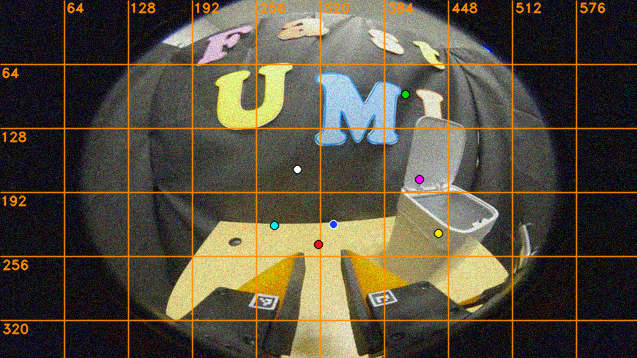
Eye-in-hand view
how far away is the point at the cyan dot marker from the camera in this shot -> ~0.683m
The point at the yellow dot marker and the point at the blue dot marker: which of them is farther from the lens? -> The point at the blue dot marker
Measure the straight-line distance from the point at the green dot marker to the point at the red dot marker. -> ~0.810m
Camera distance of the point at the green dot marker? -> ~0.529m
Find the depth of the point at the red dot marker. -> ~0.570m
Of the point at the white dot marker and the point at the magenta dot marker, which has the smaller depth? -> The point at the magenta dot marker
